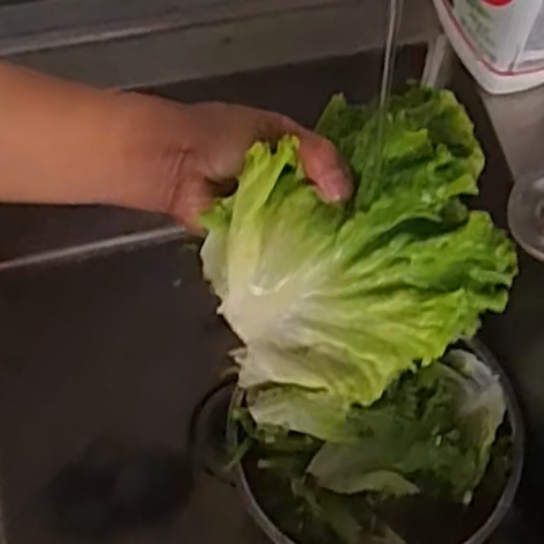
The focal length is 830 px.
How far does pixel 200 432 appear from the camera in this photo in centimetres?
83.9

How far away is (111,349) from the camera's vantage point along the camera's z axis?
86.9cm

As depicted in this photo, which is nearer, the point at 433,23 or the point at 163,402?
the point at 433,23

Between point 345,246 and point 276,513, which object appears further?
point 276,513

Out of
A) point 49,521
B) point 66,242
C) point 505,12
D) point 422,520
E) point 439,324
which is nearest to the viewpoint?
point 439,324

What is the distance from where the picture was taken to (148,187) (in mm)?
490

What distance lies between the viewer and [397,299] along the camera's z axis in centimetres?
45.0

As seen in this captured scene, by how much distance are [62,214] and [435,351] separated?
0.54 metres

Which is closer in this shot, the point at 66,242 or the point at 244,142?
the point at 244,142

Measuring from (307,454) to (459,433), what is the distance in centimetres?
13.6

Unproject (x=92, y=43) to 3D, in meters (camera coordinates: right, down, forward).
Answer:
(-0.150, -0.191, 0.732)

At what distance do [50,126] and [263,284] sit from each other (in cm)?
14.5

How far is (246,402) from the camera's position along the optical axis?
2.422 ft

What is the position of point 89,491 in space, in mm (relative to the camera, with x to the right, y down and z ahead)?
(-159, 194, 729)

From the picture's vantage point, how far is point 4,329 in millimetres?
862

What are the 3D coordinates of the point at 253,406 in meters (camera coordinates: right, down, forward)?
(-0.015, 0.120, 0.728)

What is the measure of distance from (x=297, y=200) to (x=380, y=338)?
9.0 cm

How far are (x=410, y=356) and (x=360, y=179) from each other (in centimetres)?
10.3

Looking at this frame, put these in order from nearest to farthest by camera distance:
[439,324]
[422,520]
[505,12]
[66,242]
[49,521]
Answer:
[439,324], [505,12], [422,520], [49,521], [66,242]

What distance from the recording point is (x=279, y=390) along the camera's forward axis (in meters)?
0.73

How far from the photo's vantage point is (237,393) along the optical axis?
741 mm

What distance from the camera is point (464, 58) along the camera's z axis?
67.8 centimetres

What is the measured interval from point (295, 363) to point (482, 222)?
133 mm
